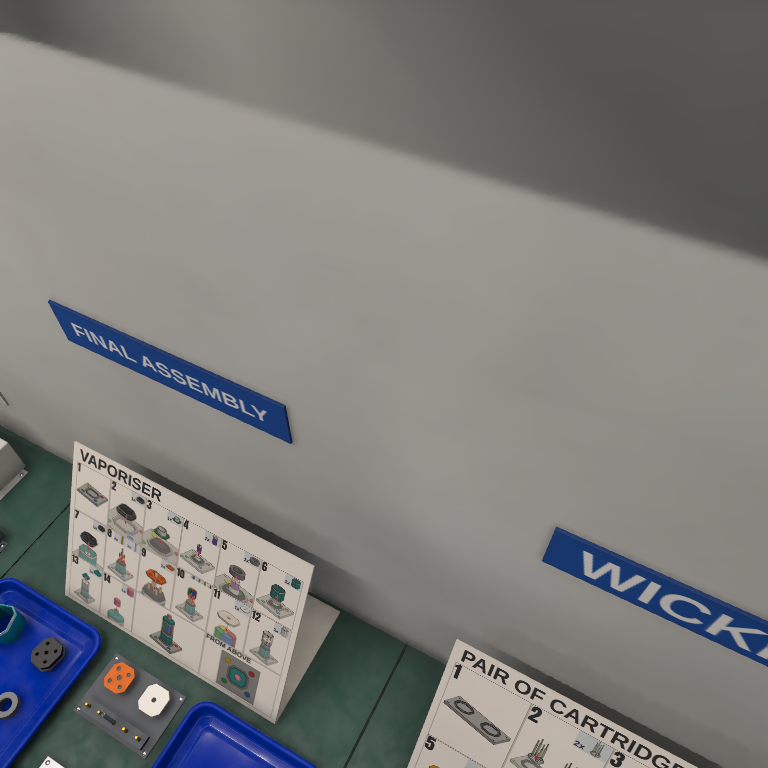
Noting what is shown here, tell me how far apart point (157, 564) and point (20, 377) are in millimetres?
378

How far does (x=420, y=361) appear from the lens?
0.557 m

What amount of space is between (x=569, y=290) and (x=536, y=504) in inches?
10.16

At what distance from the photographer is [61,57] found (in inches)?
19.96

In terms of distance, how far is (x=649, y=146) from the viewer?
1.123ft

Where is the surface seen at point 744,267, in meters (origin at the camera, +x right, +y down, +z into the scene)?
(0.192, -0.062, 0.363)

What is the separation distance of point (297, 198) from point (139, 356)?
39.9cm

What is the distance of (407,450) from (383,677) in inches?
21.84

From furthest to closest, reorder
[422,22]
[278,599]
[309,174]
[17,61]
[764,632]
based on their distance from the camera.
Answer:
1. [278,599]
2. [764,632]
3. [17,61]
4. [309,174]
5. [422,22]

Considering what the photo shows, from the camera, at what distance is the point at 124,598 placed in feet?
3.527

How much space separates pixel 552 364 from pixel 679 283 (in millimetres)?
116

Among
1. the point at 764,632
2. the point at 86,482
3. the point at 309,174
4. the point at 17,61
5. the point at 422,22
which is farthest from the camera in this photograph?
the point at 86,482

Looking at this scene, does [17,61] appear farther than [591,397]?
Yes

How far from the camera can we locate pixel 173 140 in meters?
0.512

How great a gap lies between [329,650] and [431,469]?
55.3cm

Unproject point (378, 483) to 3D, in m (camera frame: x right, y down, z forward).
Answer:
(-0.006, 0.109, 0.747)

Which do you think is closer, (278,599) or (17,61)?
(17,61)

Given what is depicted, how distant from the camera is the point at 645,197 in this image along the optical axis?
1.189 feet

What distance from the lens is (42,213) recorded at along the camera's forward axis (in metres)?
0.685

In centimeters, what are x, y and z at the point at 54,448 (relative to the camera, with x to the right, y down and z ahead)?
(-62.7, 12.3, 129.5)

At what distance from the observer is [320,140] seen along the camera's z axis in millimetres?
443

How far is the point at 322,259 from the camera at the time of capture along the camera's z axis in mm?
526

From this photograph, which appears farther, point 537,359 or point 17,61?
point 17,61
